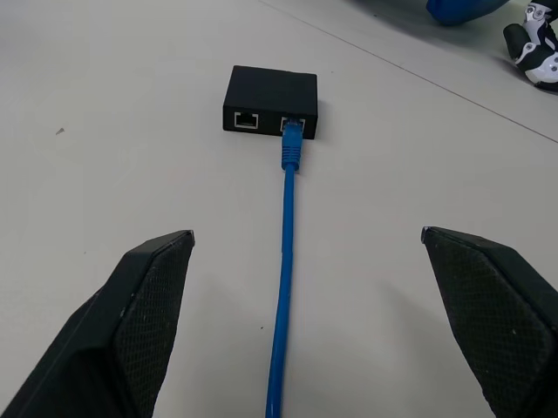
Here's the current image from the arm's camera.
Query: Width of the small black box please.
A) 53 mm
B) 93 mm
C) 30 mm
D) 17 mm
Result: A
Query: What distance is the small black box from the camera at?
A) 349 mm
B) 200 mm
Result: B
